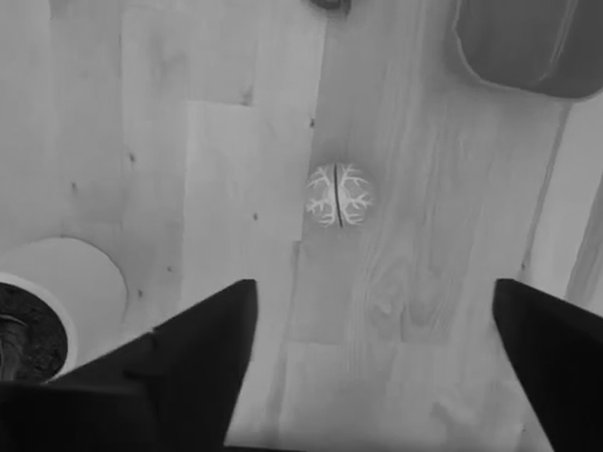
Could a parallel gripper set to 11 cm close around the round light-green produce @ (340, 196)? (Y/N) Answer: Y
